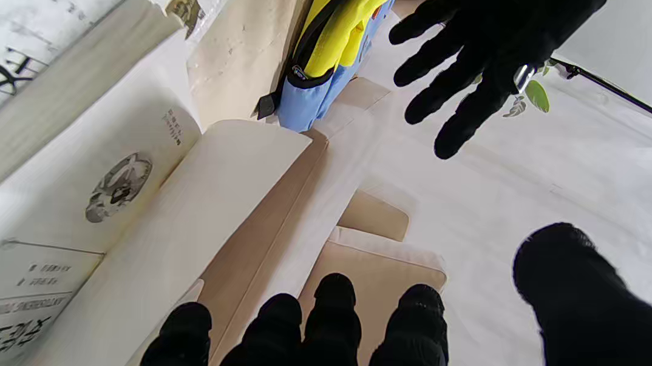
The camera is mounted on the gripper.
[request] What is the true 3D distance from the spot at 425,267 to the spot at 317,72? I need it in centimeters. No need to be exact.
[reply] ~41 centimeters.
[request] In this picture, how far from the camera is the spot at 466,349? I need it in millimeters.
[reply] ~545 millimeters.
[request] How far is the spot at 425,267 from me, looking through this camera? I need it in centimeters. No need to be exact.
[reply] ~60 centimeters.
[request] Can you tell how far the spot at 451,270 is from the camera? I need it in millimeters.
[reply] ~604 millimeters.
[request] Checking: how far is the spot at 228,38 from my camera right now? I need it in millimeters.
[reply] ~209 millimeters.
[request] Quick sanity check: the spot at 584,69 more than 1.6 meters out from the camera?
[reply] No.
